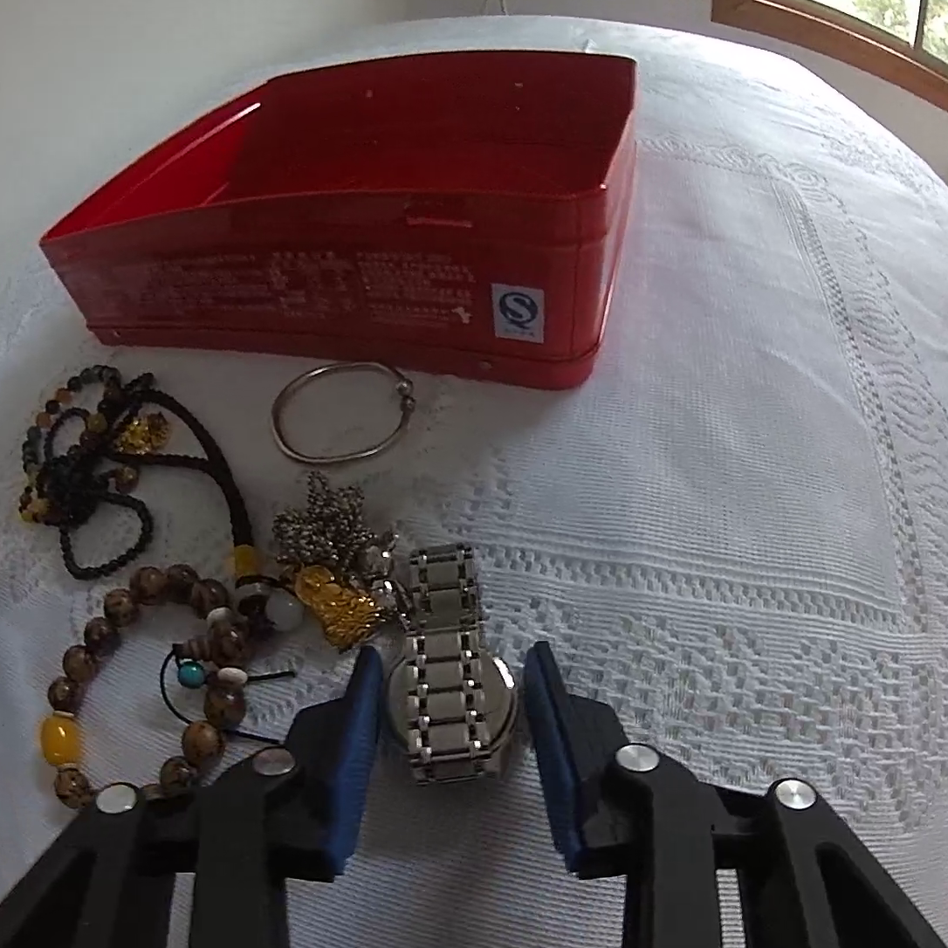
Question: What's the grasp width for the metal watch?
(A) 3.0 inches
(B) 1.7 inches
(C) 5.3 inches
(D) 0.9 inches
Answer: D

Question: The metal watch — depth?
(A) 4.3 inches
(B) 7.4 inches
Answer: A

Question: Report the depth value at the gold charm @ (348, 614).
(A) 3.0 inches
(B) 5.2 inches
Answer: B

Question: Tell me the distance from the viewpoint to the box.
(A) 29.8 inches
(B) 16.2 inches
(C) 8.9 inches
(D) 4.8 inches
Answer: D

